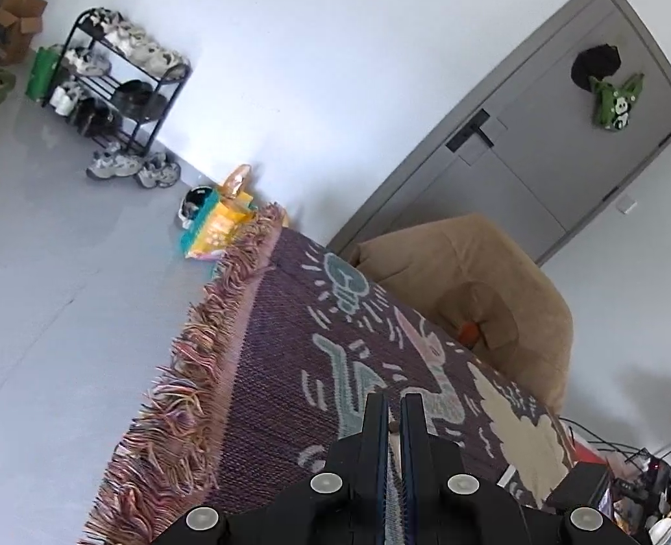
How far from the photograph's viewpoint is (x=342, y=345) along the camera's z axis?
42.9 cm

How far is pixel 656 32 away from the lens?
3.753 feet

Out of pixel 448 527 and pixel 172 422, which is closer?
pixel 448 527

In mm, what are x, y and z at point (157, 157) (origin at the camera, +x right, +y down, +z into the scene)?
(-806, -514, 1615)

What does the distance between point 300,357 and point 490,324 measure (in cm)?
59.1

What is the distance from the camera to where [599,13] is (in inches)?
46.50

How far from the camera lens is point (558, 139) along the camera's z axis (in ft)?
4.99

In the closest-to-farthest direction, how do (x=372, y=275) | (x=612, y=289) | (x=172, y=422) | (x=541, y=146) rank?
(x=172, y=422), (x=372, y=275), (x=612, y=289), (x=541, y=146)

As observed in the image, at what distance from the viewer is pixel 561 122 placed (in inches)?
58.20

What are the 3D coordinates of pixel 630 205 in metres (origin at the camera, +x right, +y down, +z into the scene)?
(1.347, -0.341, 1.470)

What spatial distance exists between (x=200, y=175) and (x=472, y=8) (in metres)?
1.41

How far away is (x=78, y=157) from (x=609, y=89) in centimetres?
223.7

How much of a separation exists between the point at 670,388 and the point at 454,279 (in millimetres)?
850

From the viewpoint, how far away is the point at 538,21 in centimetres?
127.1

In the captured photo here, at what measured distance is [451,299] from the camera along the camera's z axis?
0.82 metres

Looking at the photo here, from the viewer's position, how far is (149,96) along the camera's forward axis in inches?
55.51

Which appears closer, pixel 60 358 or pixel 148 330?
pixel 60 358

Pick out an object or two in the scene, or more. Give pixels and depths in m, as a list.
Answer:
- shoe rack (122, 78): 1.464 m
